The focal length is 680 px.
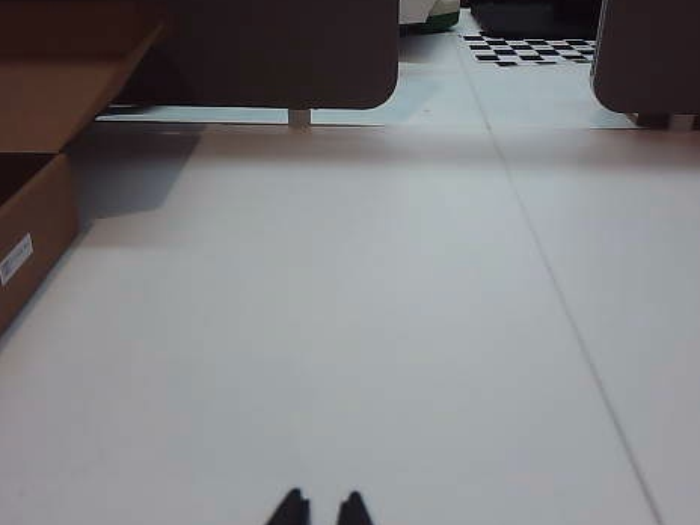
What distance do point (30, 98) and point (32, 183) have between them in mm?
165

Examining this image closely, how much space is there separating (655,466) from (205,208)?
37.4 centimetres

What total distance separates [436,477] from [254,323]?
0.154 meters

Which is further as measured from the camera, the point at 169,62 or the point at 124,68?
the point at 169,62

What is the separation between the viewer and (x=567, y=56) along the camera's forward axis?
1.028m

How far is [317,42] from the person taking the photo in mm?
679

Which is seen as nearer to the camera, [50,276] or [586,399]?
[586,399]

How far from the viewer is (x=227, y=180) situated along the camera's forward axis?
599 mm

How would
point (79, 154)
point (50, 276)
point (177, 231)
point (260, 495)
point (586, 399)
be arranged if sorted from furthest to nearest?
point (79, 154) > point (177, 231) > point (50, 276) > point (586, 399) > point (260, 495)

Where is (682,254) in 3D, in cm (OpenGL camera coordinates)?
(24.2, 0.6, -48.7)

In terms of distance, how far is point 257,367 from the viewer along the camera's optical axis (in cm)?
37.6

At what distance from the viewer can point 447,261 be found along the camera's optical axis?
1.561 ft

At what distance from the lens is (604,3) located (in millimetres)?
659

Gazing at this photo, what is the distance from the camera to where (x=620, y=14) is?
0.657 meters

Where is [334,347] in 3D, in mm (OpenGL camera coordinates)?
(-9, -48, -391)

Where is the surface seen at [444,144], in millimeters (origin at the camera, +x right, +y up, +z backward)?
(95, 119, -685)

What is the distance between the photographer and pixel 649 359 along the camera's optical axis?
0.379m

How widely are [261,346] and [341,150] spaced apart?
0.316 metres

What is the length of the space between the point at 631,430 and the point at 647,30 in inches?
18.99

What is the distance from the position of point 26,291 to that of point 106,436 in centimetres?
14.2

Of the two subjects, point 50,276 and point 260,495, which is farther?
point 50,276

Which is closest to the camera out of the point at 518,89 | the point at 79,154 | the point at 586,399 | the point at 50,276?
the point at 586,399

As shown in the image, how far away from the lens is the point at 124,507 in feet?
0.970
